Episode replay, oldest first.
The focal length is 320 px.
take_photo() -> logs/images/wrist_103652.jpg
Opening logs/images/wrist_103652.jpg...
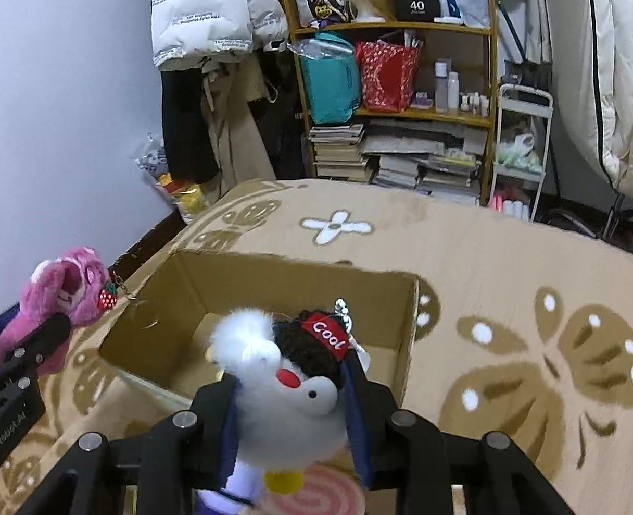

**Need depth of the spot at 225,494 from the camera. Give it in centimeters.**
Approximately 18.2 centimeters.

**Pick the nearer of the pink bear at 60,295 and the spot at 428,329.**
I'd say the pink bear at 60,295.

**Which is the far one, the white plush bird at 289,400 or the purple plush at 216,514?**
The purple plush is the farther one.

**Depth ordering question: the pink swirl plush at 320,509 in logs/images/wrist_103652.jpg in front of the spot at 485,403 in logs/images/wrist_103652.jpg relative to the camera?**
yes

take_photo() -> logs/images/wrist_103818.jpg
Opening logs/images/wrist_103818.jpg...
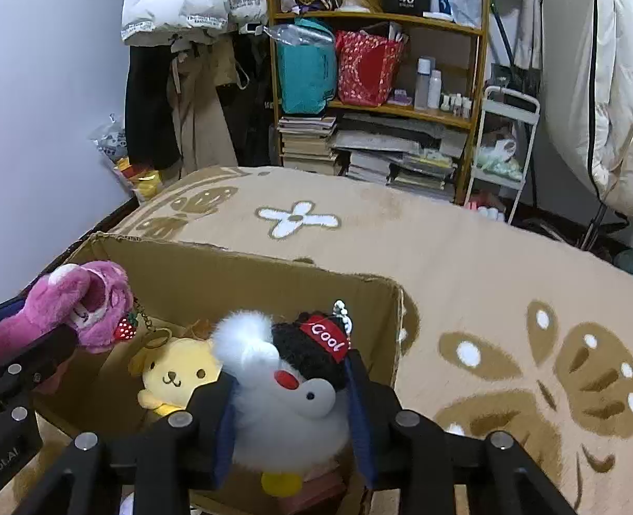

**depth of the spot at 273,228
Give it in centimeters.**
40.7 centimeters or so.

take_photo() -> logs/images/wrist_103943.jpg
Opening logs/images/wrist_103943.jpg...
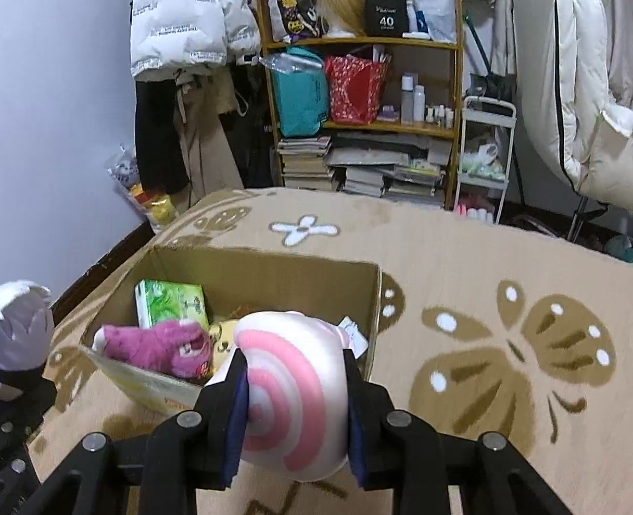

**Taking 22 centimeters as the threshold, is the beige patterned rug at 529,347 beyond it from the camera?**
yes

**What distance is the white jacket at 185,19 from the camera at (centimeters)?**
Approximately 67.5 centimeters.

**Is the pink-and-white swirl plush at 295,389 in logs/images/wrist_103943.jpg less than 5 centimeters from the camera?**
no

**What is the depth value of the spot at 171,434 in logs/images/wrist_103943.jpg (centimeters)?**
6.4 centimeters from the camera.

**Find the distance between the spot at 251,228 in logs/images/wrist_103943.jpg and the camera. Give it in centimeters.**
Around 53.3 centimeters.

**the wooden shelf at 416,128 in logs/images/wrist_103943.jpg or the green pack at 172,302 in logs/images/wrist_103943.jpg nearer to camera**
The green pack, it seems.

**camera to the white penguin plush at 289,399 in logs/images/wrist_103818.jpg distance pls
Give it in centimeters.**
Its depth is about 9.7 centimeters.

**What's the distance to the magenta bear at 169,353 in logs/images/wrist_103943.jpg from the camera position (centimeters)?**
The camera is 24.5 centimeters from the magenta bear at 169,353 in logs/images/wrist_103943.jpg.

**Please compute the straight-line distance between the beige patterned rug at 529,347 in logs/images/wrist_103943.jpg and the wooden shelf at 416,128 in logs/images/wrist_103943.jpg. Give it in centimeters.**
About 94.3 centimeters, straight-line.

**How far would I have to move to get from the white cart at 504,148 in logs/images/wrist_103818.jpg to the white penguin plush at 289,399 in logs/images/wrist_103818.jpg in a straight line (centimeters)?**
Around 109.7 centimeters, point to point.

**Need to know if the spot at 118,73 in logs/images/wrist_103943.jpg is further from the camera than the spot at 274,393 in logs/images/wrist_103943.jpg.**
yes

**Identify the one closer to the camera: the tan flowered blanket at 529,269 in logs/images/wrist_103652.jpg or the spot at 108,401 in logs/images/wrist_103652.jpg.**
The nearer one is the spot at 108,401 in logs/images/wrist_103652.jpg.

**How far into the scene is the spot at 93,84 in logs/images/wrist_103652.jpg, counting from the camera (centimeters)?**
The spot at 93,84 in logs/images/wrist_103652.jpg sits about 82.8 centimeters away.

